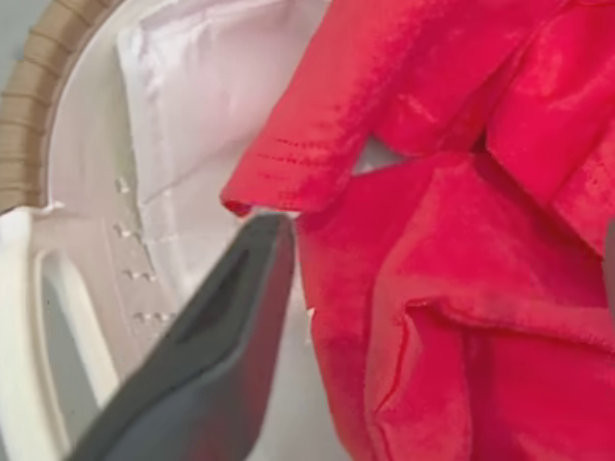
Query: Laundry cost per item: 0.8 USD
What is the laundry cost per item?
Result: 0.8 USD
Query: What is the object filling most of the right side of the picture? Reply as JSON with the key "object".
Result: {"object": "red cloth"}
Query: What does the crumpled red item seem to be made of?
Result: It seems to be made of soft fabric.
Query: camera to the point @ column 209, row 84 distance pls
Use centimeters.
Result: The camera is 22.2 cm from the point @ column 209, row 84.
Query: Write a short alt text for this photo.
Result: A dark gripper finger reaches toward crumpled red fabric lying in a pale container with a tan ribbed rim.
